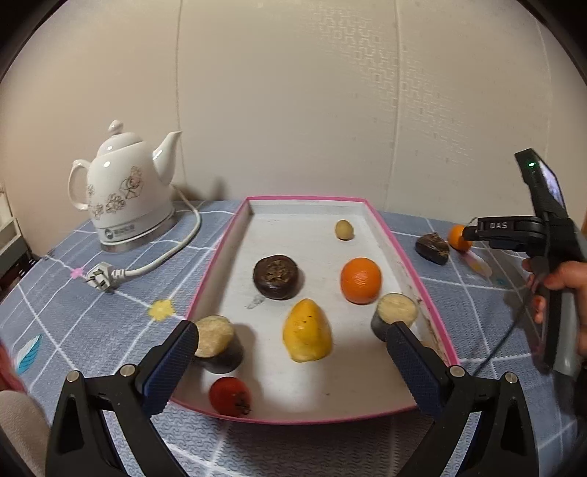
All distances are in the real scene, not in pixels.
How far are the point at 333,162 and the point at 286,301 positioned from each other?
255 mm

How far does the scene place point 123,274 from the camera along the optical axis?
0.669ft

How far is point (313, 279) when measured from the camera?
22.2cm

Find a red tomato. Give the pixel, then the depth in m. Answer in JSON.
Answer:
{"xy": [229, 396], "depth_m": 0.103}

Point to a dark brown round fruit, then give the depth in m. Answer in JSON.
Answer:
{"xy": [276, 277], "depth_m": 0.192}

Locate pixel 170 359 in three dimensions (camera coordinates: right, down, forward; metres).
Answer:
(-0.049, 0.041, 0.074)

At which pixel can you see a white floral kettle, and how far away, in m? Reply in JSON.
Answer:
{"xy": [125, 198], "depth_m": 0.237}

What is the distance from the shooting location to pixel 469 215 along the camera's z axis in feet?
1.11

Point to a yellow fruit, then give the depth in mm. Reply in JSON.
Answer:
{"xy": [307, 336], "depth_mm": 140}

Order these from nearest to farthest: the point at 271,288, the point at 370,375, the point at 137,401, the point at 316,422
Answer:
the point at 137,401 < the point at 316,422 < the point at 370,375 < the point at 271,288

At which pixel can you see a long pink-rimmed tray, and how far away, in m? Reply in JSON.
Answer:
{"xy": [217, 272], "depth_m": 0.208}

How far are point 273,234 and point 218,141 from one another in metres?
0.22

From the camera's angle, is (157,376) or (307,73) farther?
(307,73)

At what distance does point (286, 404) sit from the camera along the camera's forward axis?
0.12m

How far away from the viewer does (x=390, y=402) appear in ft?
0.39

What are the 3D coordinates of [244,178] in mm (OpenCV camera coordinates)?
(-87, -140, 388)

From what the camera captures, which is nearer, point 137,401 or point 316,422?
point 137,401

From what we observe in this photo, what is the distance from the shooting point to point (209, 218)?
0.34 meters

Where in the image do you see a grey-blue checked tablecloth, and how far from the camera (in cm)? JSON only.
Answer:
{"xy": [110, 323], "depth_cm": 16.2}

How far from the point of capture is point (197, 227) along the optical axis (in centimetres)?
31.0

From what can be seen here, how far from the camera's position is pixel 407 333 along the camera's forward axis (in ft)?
0.29

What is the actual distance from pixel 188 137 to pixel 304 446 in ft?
1.54

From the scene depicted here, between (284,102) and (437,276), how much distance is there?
1.090 ft
